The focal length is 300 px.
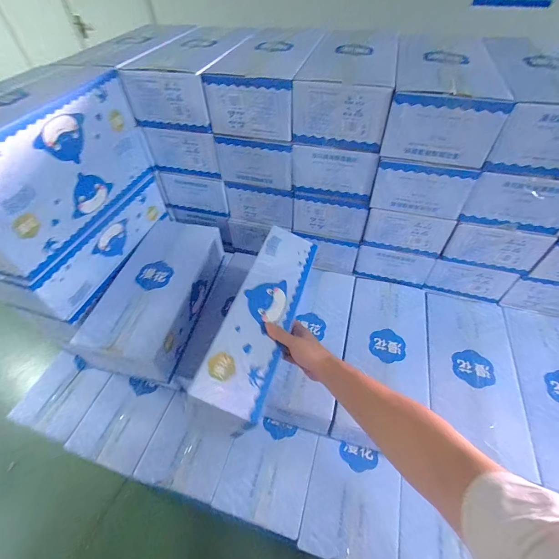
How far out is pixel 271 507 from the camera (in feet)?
2.03

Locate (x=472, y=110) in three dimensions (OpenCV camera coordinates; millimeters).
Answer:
(323, -282, 503)

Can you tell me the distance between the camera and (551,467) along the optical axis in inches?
22.52

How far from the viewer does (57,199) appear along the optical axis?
0.57 m

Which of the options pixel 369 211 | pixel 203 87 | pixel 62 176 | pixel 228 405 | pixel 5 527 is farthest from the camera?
pixel 5 527

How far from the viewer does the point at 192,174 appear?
79.9 centimetres

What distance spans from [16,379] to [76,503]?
75.4 centimetres

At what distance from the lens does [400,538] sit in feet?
1.92

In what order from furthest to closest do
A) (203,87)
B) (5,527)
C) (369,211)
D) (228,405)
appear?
(5,527) → (369,211) → (203,87) → (228,405)

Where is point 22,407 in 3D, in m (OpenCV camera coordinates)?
(-0.648, 0.322, 0.756)

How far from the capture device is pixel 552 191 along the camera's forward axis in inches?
21.86

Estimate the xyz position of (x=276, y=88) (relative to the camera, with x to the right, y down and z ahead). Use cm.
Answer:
(-0.7, -37.1, 58.2)

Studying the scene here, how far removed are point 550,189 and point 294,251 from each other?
49.2cm

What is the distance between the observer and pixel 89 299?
68.9 centimetres

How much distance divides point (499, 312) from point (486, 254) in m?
0.19

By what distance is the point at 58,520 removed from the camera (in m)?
1.30

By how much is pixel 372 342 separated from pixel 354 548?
1.321 feet

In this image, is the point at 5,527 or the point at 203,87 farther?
the point at 5,527

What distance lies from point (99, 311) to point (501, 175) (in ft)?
2.83

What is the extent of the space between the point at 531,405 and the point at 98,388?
3.320ft

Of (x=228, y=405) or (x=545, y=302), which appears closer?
(x=228, y=405)

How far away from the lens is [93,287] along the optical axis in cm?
69.2

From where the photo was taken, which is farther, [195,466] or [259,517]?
[195,466]
